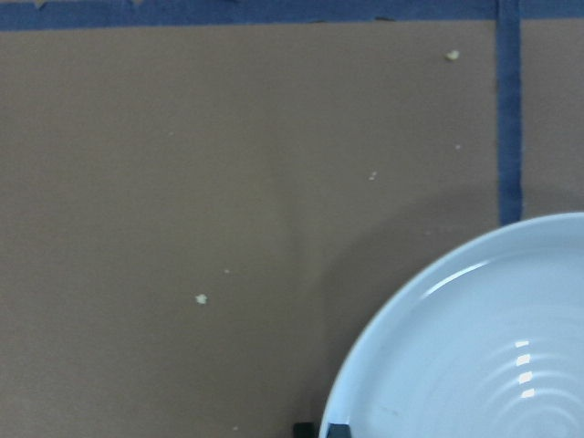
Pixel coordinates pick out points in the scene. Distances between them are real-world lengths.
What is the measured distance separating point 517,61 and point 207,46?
11.4cm

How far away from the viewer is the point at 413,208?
0.158 meters

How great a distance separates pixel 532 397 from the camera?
15.6cm

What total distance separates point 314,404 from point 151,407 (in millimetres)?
60

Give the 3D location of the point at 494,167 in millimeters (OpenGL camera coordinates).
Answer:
(76, 20, -159)

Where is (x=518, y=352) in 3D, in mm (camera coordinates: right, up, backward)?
(83, -48, -155)

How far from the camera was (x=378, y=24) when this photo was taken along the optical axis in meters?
0.153

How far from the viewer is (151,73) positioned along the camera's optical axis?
0.486 ft

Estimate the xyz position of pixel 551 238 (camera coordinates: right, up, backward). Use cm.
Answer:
(9.2, -0.6, -15.1)

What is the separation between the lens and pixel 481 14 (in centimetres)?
15.6

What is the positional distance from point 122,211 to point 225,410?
0.082 m

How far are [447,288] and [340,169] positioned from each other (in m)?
0.057

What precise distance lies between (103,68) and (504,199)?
15.3cm

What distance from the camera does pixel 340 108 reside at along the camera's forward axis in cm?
15.4

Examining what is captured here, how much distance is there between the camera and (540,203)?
0.161 meters

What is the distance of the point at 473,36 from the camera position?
0.511 ft

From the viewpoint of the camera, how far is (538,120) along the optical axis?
0.159 m
